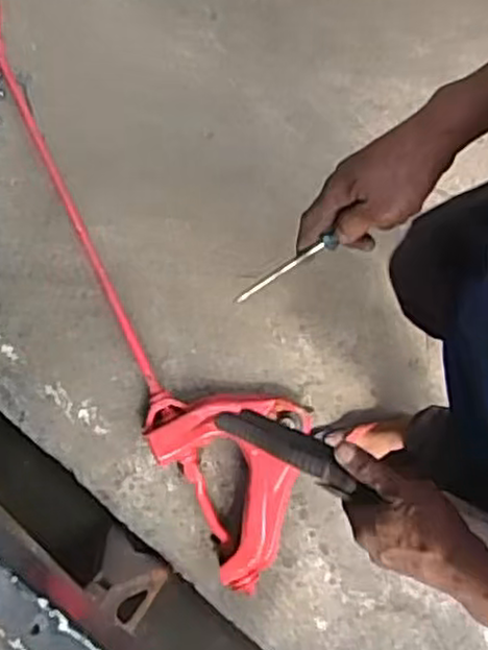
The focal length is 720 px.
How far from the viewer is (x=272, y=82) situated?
1455mm

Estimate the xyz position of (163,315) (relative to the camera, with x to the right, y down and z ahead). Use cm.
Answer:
(-15.6, -2.1, 140.0)

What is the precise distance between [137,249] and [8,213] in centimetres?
27.2

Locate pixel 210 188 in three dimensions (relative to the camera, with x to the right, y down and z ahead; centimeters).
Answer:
(-6.9, -27.9, 144.0)

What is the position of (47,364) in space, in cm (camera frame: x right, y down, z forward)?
(-37.5, 7.2, 139.9)

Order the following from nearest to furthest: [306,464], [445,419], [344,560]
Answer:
[306,464] → [445,419] → [344,560]

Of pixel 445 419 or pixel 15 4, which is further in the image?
pixel 15 4

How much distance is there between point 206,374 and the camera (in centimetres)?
138.5

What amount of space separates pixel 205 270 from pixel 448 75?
65.1 centimetres

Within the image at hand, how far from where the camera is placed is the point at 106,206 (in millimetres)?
1426

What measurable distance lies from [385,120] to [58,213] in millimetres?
690

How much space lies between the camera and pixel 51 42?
146.3 centimetres

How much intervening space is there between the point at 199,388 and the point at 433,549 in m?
0.884

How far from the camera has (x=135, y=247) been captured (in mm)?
1417

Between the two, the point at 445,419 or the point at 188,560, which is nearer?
the point at 445,419

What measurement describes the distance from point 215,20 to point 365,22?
0.321m

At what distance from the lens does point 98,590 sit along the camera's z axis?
4.160ft

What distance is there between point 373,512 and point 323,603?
0.804m

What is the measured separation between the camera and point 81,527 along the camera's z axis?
56.28 inches

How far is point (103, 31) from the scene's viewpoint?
4.872 ft

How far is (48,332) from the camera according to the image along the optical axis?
140.6cm

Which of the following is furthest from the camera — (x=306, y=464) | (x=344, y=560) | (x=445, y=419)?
(x=344, y=560)
